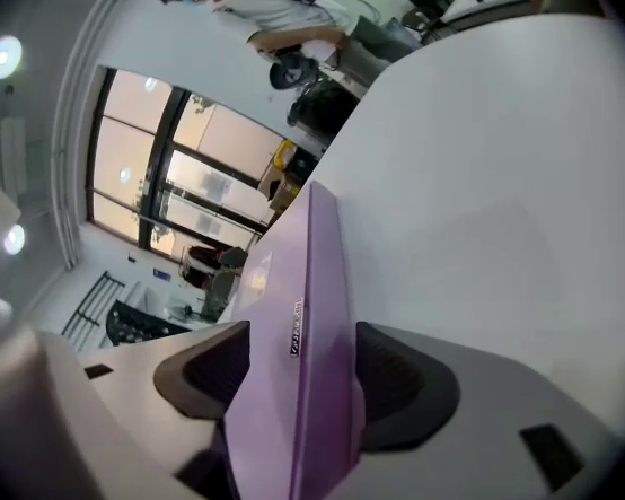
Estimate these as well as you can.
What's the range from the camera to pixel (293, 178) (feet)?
7.7 feet

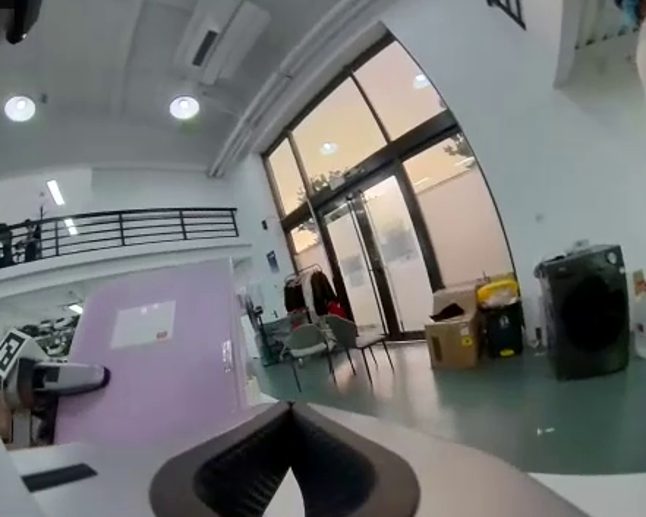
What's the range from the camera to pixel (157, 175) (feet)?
13.6 feet

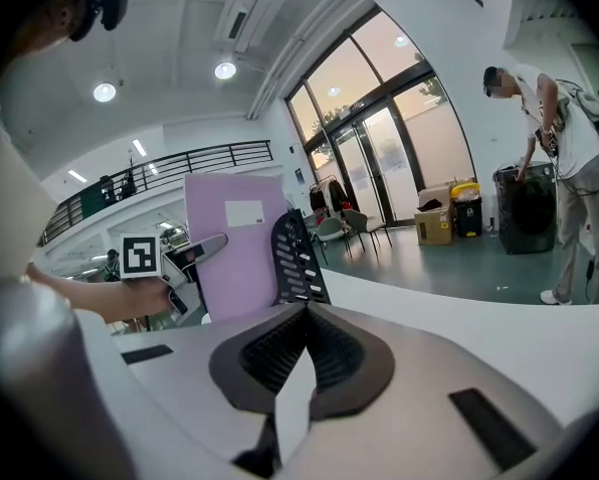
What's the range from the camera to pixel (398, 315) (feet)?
1.0 feet

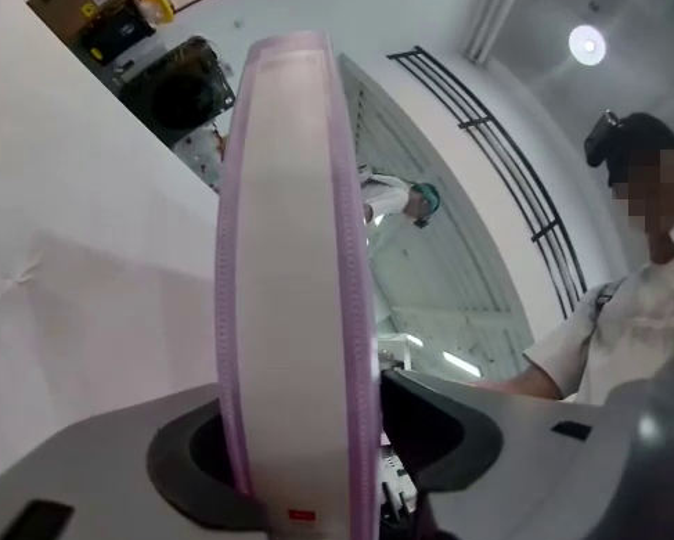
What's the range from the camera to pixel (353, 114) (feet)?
10.8 feet

